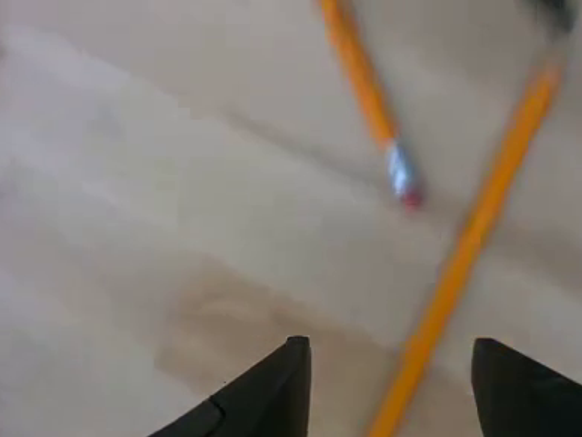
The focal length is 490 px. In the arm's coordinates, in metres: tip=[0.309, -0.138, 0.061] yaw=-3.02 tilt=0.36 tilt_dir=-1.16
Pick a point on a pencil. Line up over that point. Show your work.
Pencil: at (443, 297)
Spot straight below the gripper: (397, 328)
Offset right in the picture ≈ 0.015 m
Offset up in the picture ≈ 0.010 m
Picture right, in the arm's axes = (cos(yaw), sin(yaw)) = (cos(-3.02), sin(-3.02)) = (-0.993, -0.121)
Picture up, in the arm's axes = (-sin(yaw), cos(yaw)) = (0.121, -0.993)
Move = offset right × picture right + offset up × picture up = 0.015 × (-0.993, -0.121) + 0.010 × (0.121, -0.993) = (-0.014, -0.012) m
New position = tip + move = (0.309, -0.138) + (-0.014, -0.012) = (0.295, -0.150) m
Length of the move = √((-0.014)² + (-0.012)²) = 0.018 m
Already lined up (within 0.02 m)? 0.018 < 0.02, so yes
